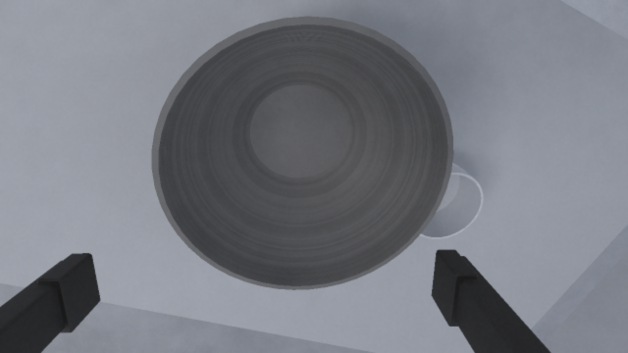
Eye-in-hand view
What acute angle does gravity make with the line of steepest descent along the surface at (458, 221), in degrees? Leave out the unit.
1
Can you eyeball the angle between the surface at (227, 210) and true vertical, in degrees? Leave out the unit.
32
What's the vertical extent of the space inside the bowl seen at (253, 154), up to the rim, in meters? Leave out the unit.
0.07
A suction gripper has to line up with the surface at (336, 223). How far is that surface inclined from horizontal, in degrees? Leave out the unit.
56
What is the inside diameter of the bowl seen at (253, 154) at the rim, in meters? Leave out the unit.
0.15
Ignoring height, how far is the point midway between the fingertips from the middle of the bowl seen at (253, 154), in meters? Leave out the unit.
0.02
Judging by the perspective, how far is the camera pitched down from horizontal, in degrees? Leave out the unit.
62
